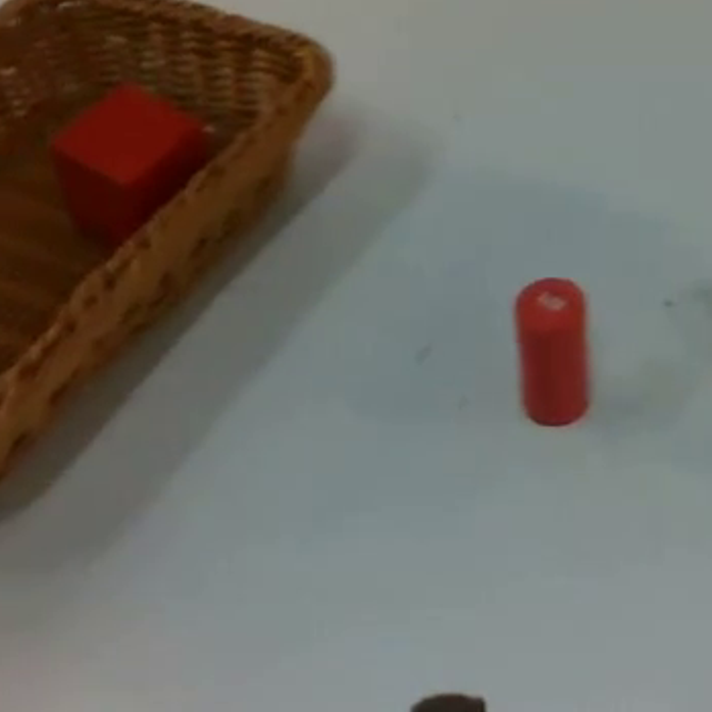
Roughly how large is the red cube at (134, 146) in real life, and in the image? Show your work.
True size ≈ 6.9 cm
Endpoints: (69, 209), (174, 109)
Size in pixels = √((174 - 69)² + (209 - 109)²) = 145 px
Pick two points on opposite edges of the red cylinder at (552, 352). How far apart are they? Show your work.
True size ≈ 2.6 cm
Endpoints: (521, 354), (586, 350)
Size in pixels = √((586 - 521)² + (354 - 350)²) = 65 px
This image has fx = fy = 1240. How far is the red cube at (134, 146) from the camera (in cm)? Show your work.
Distance = focal length × true size / size in pixels = 1240 × 6.9 / 145 = 59.0 cm
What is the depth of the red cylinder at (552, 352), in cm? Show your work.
Distance = focal length × true size / size in pixels = 1240 × 2.6 / 65 = 49.6 cm
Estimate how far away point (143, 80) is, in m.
0.667
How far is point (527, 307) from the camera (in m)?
0.485
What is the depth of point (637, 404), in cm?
53.0
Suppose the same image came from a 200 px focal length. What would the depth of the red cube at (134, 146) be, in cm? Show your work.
Distance = focal length × true size / size in pixels = 200 × 6.9 / 145 = 9.5 cm
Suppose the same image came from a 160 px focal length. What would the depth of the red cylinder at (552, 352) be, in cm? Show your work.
Distance = focal length × true size / size in pixels = 160 × 2.6 / 65 = 6.4 cm
